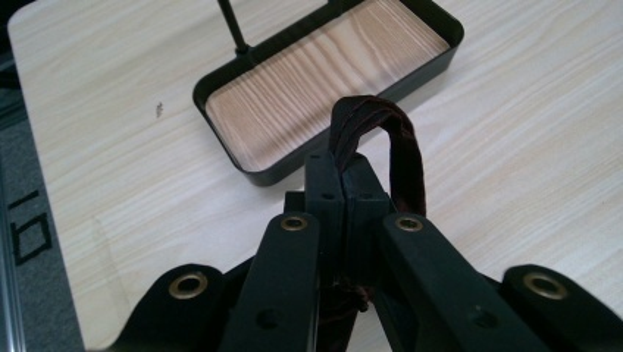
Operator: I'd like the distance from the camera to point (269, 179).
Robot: As far as I can tell, point (269, 179) is 23.1 centimeters from the camera.
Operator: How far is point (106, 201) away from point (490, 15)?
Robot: The distance separating point (106, 201) and point (490, 15) is roughly 36.0 centimeters.
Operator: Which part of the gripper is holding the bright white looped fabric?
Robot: The looped fabric isn't bright white but a dark reddish brown, and it is held between the gripper's two jaws.
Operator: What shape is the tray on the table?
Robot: The tray is a rectangle with rounded corners.
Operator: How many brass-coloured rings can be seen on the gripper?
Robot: Four brass-coloured rings can be seen on the gripper.
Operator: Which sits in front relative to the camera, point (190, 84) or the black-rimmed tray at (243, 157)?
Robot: From the camera's viewpoint, the closer of point (190, 84) and the black-rimmed tray at (243, 157) is the black-rimmed tray at (243, 157).
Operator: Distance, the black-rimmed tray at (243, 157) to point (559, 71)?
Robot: Measured in 3D, the distance from the black-rimmed tray at (243, 157) to point (559, 71) is 25.8 centimeters.
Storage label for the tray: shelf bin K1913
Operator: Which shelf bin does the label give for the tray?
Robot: The label gives shelf bin K1913.
